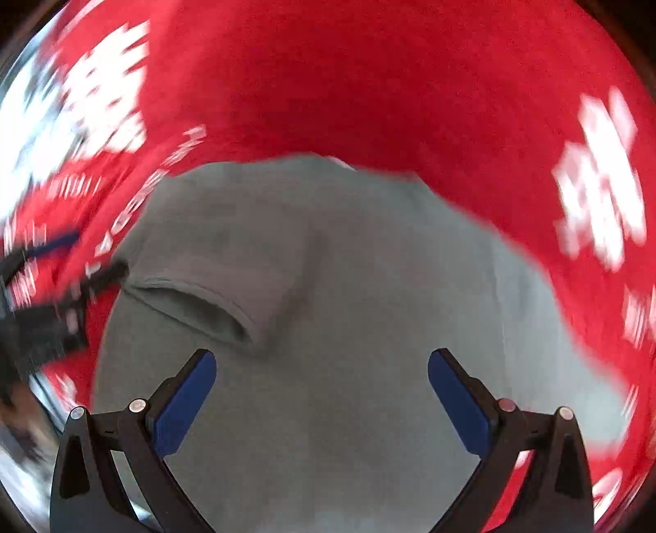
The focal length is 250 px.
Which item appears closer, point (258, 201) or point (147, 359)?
point (147, 359)

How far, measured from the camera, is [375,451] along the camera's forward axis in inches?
6.31

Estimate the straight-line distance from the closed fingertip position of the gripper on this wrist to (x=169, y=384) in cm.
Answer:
7.9

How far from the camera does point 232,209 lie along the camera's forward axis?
248 millimetres

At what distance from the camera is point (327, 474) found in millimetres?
152

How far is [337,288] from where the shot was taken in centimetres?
21.6

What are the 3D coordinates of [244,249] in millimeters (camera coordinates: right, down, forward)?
(-73, -29, 229)

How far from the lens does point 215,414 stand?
16.8cm

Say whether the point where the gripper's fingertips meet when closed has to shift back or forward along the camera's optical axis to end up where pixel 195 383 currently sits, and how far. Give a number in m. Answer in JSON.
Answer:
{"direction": "back", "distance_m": 0.043}

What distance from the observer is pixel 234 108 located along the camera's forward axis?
25.5 cm

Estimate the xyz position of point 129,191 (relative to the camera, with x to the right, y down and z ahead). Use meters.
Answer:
(-0.296, -0.136, 0.289)

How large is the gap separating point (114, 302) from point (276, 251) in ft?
0.64

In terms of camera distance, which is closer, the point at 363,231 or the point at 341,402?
the point at 341,402

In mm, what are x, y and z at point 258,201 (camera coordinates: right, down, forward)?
(-67, -83, 253)

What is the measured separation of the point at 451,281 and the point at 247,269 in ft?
0.63

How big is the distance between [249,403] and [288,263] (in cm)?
12.4

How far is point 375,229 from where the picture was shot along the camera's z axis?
0.797ft

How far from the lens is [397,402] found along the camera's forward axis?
0.581 feet

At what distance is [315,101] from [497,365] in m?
0.32

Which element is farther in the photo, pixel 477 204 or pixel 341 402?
pixel 477 204

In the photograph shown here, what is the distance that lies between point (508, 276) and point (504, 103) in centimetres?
18.0

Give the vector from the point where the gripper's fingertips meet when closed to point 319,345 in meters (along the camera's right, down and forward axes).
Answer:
(-0.003, 0.015, 0.067)

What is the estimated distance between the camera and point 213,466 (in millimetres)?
149

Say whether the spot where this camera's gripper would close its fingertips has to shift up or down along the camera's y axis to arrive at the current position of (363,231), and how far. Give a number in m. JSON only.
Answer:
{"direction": "up", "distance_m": 0.084}

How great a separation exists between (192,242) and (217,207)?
0.05 m
